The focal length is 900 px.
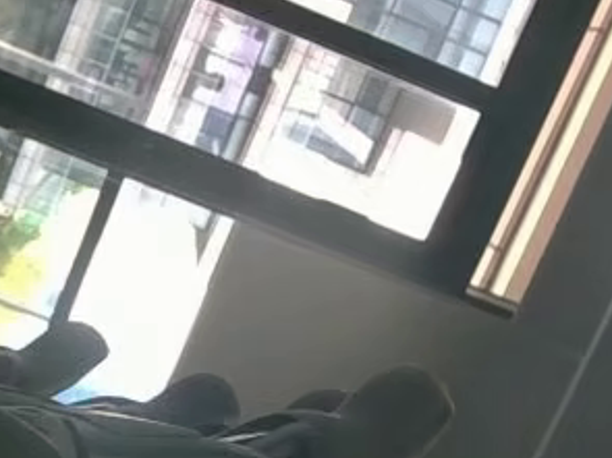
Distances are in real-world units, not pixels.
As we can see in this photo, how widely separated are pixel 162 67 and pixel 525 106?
3.515 feet

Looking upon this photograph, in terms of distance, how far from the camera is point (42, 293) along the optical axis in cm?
271.7

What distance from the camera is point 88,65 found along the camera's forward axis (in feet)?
8.61

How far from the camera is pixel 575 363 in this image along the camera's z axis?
2725 mm

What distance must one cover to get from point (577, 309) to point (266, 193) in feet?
3.15

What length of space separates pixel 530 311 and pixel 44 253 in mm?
1457

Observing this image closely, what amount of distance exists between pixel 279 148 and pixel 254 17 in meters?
0.40

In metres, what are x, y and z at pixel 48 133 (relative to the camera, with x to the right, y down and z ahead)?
(-0.772, -0.285, 2.600)

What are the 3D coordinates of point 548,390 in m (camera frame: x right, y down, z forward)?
(0.695, 0.467, 2.731)

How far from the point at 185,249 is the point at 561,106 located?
1.19m

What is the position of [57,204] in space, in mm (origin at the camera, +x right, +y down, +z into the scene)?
(-766, -76, 2681)

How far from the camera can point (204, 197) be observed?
2643 millimetres

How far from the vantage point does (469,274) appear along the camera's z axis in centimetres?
269.3

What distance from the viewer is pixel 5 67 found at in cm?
259.4

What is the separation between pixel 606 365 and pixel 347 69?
3.709 ft

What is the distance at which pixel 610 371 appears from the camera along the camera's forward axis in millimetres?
2682

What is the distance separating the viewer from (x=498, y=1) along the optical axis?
2687 mm

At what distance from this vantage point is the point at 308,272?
2.65 m
